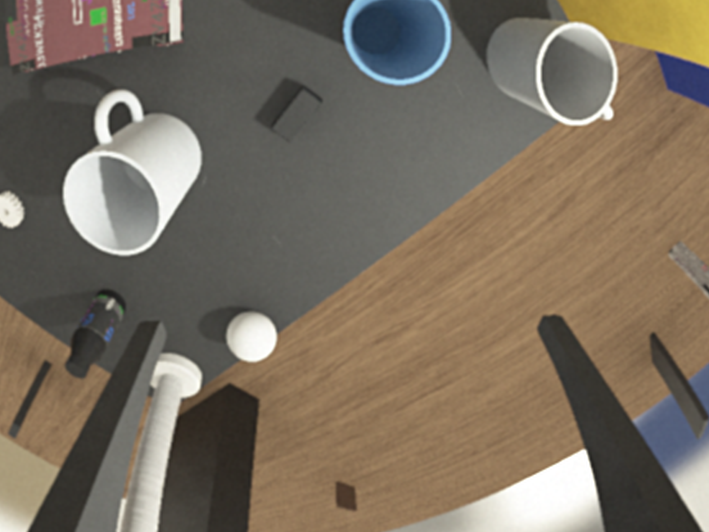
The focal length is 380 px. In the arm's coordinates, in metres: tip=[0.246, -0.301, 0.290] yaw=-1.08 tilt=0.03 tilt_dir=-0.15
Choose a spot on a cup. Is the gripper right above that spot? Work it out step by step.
Cup: pixel (397, 33)
Where the gripper would land: (325, 101)
Error right in the picture: about 0.064 m
Error up in the picture: about 0.067 m
Picture right, in the arm's axes = (cos(yaw), sin(yaw)) = (cos(-1.08), sin(-1.08)) = (0.471, -0.882)
Picture up, in the arm's axes = (-sin(yaw), cos(yaw)) = (0.882, 0.471)
Move = error right * picture right + error up * picture up = 0.064 * (0.471, -0.882) + 0.067 * (0.882, 0.471) = (0.089, -0.025) m
New position = tip + move = (0.246, -0.301) + (0.089, -0.025) = (0.335, -0.326) m
Distance to move = sqrt(0.089^2 + (-0.025)^2) = 0.092 m
Lined up (within 0.02 m)? 0.092 >= 0.02, so no
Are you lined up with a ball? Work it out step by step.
Ball: pixel (251, 336)
Where the gripper would land: (325, 101)
Error right in the picture: about -0.089 m
Error up in the picture: about -0.251 m
Picture right, in the arm's axes = (cos(yaw), sin(yaw)) = (cos(-1.08), sin(-1.08)) = (0.471, -0.882)
Picture up, in the arm's axes = (-sin(yaw), cos(yaw)) = (0.882, 0.471)
Move = error right * picture right + error up * picture up = -0.089 * (0.471, -0.882) + (-0.251) * (0.882, 0.471) = (-0.263, -0.040) m
New position = tip + move = (0.246, -0.301) + (-0.263, -0.040) = (-0.017, -0.341) m
Distance to move = sqrt((-0.263)^2 + (-0.040)^2) = 0.266 m
Lined up (within 0.02 m)? 0.266 >= 0.02, so no
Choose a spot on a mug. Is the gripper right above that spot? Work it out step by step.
Mug: pixel (120, 189)
Where the gripper would land: (325, 101)
Error right in the picture: about -0.207 m
Error up in the picture: about -0.065 m
Picture right, in the arm's axes = (cos(yaw), sin(yaw)) = (cos(-1.08), sin(-1.08)) = (0.471, -0.882)
Picture up, in the arm's axes = (-sin(yaw), cos(yaw)) = (0.882, 0.471)
Move = error right * picture right + error up * picture up = -0.207 * (0.471, -0.882) + (-0.065) * (0.882, 0.471) = (-0.155, 0.152) m
New position = tip + move = (0.246, -0.301) + (-0.155, 0.152) = (0.091, -0.149) m
Distance to move = sqrt((-0.155)^2 + 0.152^2) = 0.217 m
Lined up (within 0.02 m)? 0.217 >= 0.02, so no
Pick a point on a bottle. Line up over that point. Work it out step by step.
Bottle: pixel (95, 331)
Where the gripper would land: (325, 101)
Error right in the picture: about -0.279 m
Error up in the picture: about -0.226 m
Picture right, in the arm's axes = (cos(yaw), sin(yaw)) = (cos(-1.08), sin(-1.08)) = (0.471, -0.882)
Picture up, in the arm's axes = (-sin(yaw), cos(yaw)) = (0.882, 0.471)
Move = error right * picture right + error up * picture up = -0.279 * (0.471, -0.882) + (-0.226) * (0.882, 0.471) = (-0.331, 0.140) m
New position = tip + move = (0.246, -0.301) + (-0.331, 0.140) = (-0.085, -0.161) m
Distance to move = sqrt((-0.331)^2 + 0.140^2) = 0.359 m
Lined up already (within 0.02 m)? 0.359 >= 0.02, so no
